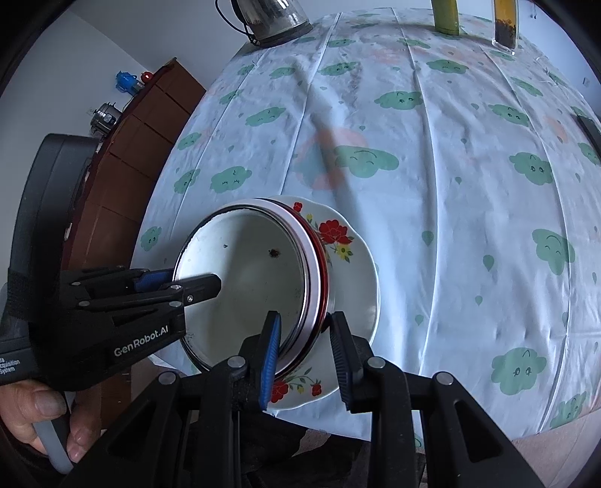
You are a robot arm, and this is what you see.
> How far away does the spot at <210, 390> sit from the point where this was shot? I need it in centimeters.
6.1 cm
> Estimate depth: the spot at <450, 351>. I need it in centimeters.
15.0 cm
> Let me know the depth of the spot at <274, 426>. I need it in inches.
13.9 in
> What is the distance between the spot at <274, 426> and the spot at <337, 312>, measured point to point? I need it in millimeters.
381 mm
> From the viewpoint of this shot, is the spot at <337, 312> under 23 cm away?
yes
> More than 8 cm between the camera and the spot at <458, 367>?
yes
